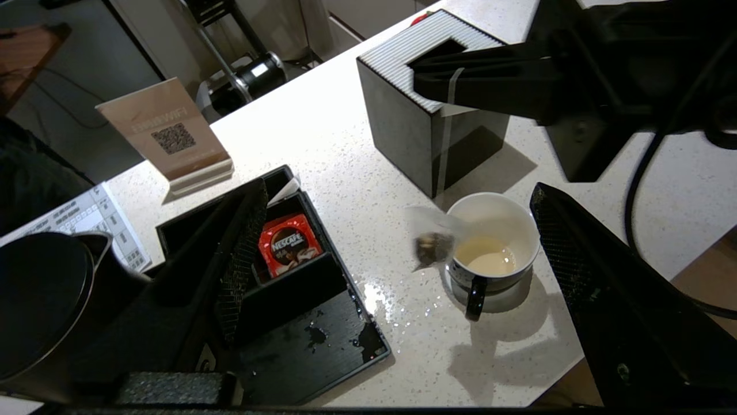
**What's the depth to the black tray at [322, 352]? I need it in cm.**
40.8 centimetres

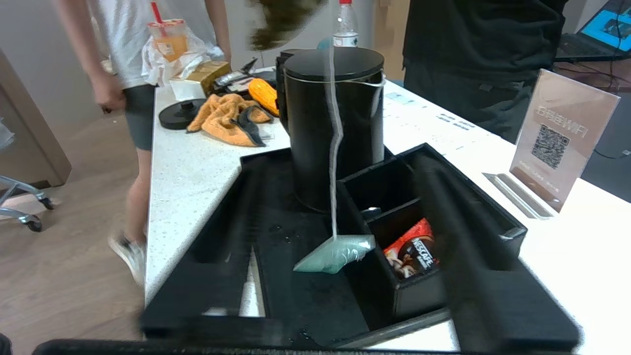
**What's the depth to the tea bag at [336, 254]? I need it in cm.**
32.7 centimetres

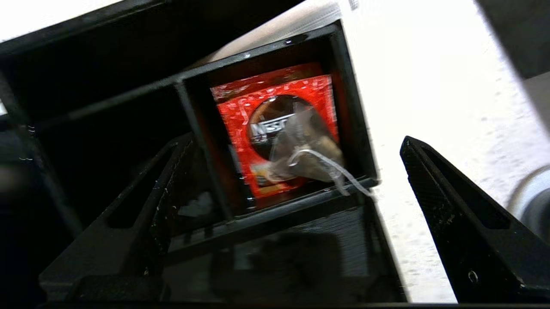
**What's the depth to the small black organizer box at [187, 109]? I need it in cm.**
13.6 centimetres

